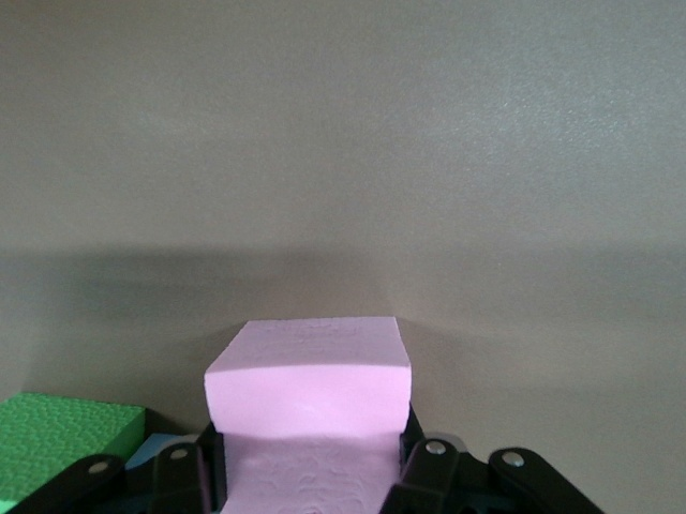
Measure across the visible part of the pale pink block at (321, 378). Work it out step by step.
Actual span ≈ 6.0 cm
Edges: (205, 382), (409, 376)
Span in pixels = sqrt((409 - 205)^2 + (382 - 376)^2) = 204 px
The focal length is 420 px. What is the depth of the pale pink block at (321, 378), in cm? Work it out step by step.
Depth = focal length * actual span / span in pixels = 420 * 6.0 / 204 = 12.4 cm
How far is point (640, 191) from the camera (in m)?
0.16
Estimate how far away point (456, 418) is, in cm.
18.3
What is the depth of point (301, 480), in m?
0.12
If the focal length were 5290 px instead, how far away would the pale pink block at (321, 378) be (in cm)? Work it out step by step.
Depth = focal length * actual span / span in pixels = 5290 * 6.0 / 204 = 155.6 cm
